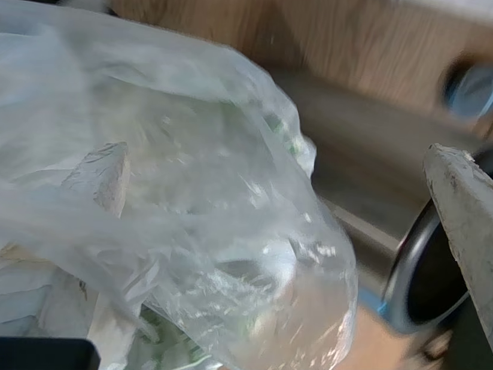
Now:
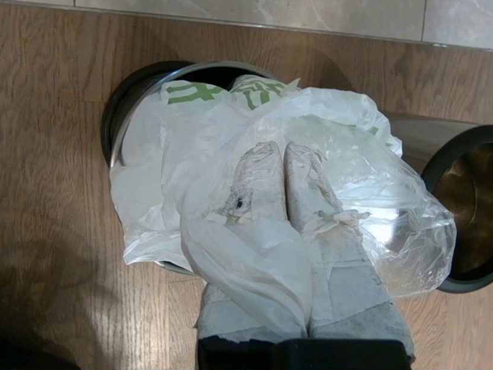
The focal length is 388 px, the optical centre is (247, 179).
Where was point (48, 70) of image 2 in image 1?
out of view
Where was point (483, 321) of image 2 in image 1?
hidden
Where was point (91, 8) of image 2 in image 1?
out of view
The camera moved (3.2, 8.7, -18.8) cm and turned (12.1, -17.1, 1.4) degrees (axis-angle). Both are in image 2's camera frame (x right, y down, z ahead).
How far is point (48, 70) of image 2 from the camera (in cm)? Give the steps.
Same point in image 1: out of view, so can't triangulate
Depth by eye ~ 57.0 cm
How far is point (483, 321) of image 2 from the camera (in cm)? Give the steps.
Same point in image 1: hidden, so can't triangulate
Depth by eye ~ 96.9 cm
